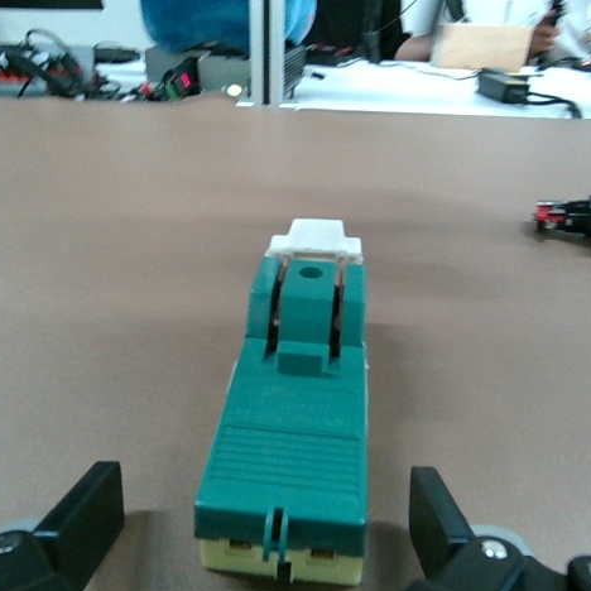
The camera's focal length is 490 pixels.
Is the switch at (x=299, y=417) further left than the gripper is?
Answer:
no
